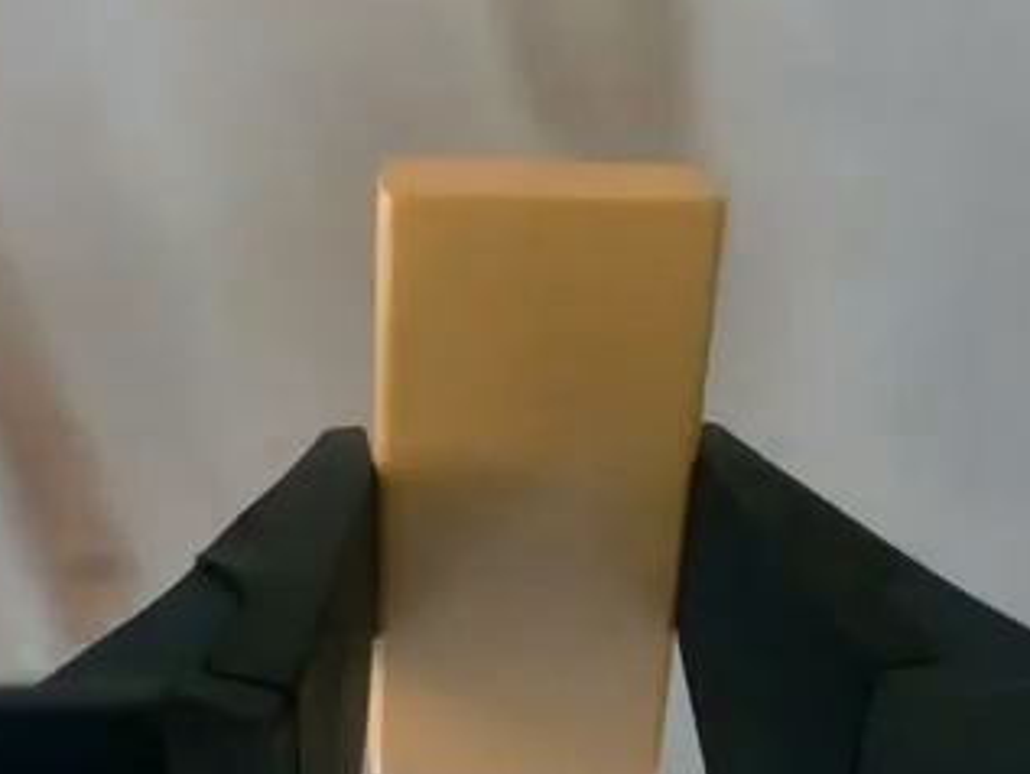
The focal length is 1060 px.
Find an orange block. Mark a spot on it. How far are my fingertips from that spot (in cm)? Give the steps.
Where the fingertips would meet: pixel (525, 487), depth ≈ 11.0 cm
Orange block: pixel (540, 359), depth ≈ 9.1 cm
Forward = object depth - fingertip depth = 9.1 - 11.0 = -1.9 cm
Right of the fingertips ≈ 0.0 cm
Down from the fingertips ≈ -1.4 cm
Straight-line distance = √(forward² + right² + down²) = √((-1.9)² + 0.0² + (-1.4)²) = 2.4 cm
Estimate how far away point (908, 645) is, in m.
0.064
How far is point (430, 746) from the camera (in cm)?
10.2
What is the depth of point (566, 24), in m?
0.153
